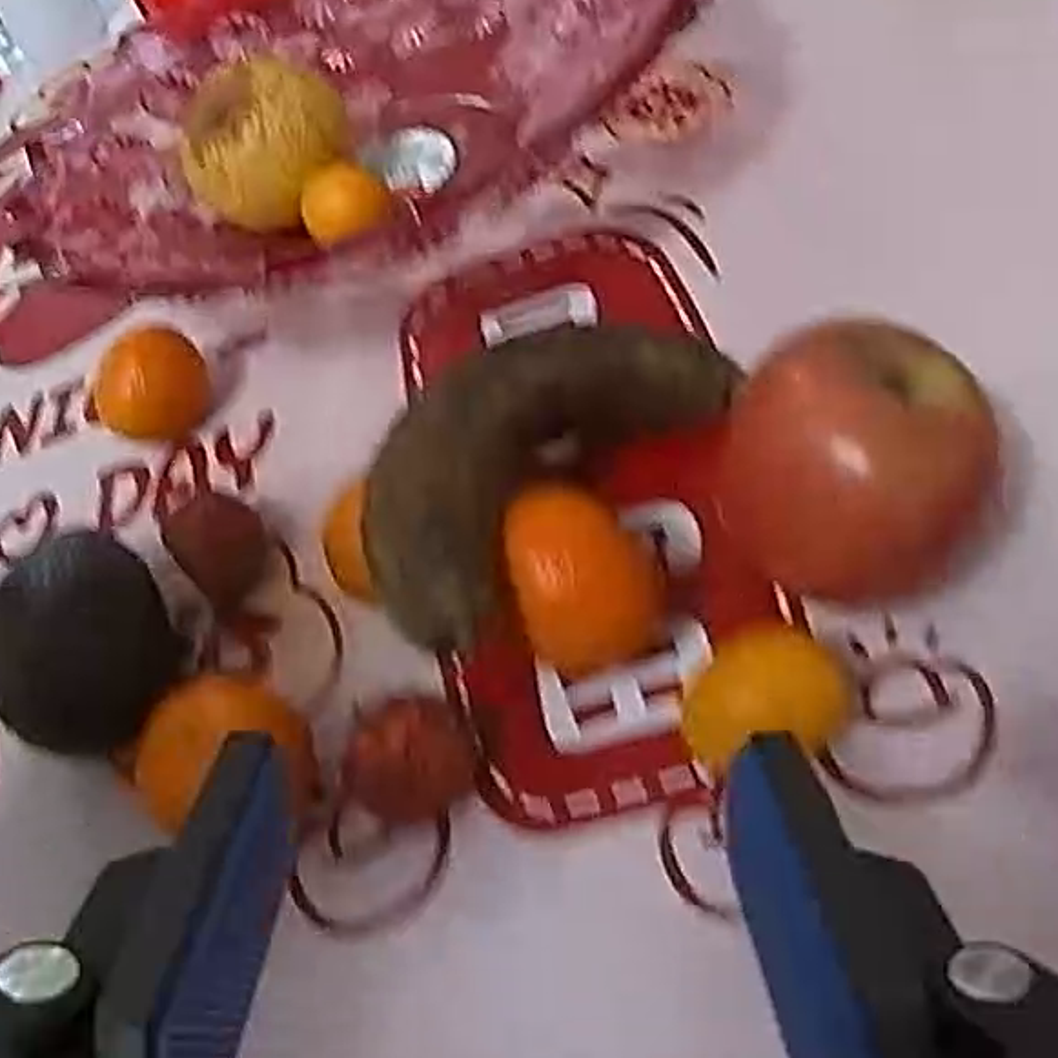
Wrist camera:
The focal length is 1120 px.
If the brown overripe banana is the reference, is the yellow pear-like fruit at (264, 141) closer to the camera or farther away?
A) closer B) farther
B)
Vertically in the image, from the yellow pear-like fruit at (264, 141) to the red apple: up or down?
A) up B) down
B)
is the red apple more than 100 millimetres across
A) Yes B) No
B)
Is the red apple farther from the camera or closer to it than the yellow pear-like fruit at (264, 141)?
A) farther B) closer
B)
When the red apple is moved to the dark avocado, does it go right or left in the photo?
A) left B) right
A)
in the image, relative to the red apple, is the yellow pear-like fruit at (264, 141) left or right?
A) left B) right
A)
